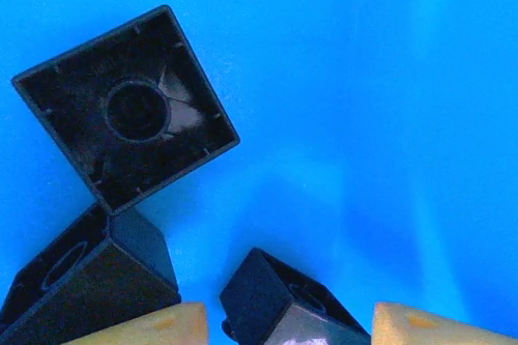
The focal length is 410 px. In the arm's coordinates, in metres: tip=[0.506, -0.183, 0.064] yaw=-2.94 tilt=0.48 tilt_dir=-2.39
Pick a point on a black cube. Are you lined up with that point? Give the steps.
Black cube: at (295, 334)
Where the gripper would land: (276, 307)
Offset right in the picture: about 0.005 m
Offset up in the picture: about -0.007 m
Picture right, in the arm's axes = (cos(yaw), sin(yaw)) = (cos(-2.94), sin(-2.94)) = (-0.980, -0.200)
Picture up, in the arm's axes = (-sin(yaw), cos(yaw)) = (0.200, -0.980)
Move = offset right * picture right + offset up * picture up = 0.005 * (-0.980, -0.200) + (-0.007) * (0.200, -0.980) = (-0.006, 0.006) m
Goal = tip + move = (0.506, -0.183) + (-0.006, 0.006) = (0.500, -0.177) m
Distance to move = sqrt((-0.006)^2 + 0.006^2) = 0.008 m
Lined up (within 0.02 m)? 0.008 < 0.02, so yes
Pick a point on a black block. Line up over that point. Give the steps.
Black block: at (104, 275)
Where the gripper would land: (276, 307)
Offset right in the picture: about -0.037 m
Offset up in the picture: about 0.018 m
Picture right, in the arm's axes = (cos(yaw), sin(yaw)) = (cos(-2.94), sin(-2.94)) = (-0.980, -0.200)
Picture up, in the arm's axes = (-sin(yaw), cos(yaw)) = (0.200, -0.980)
Move = offset right * picture right + offset up * picture up = -0.037 * (-0.980, -0.200) + 0.018 * (0.200, -0.980) = (0.040, -0.010) m
Goal = tip + move = (0.506, -0.183) + (0.040, -0.010) = (0.546, -0.193) m
Distance to move = sqrt(0.040^2 + (-0.010)^2) = 0.041 m
Lined up to begin with (within 0.02 m)? 0.041 >= 0.02, so no
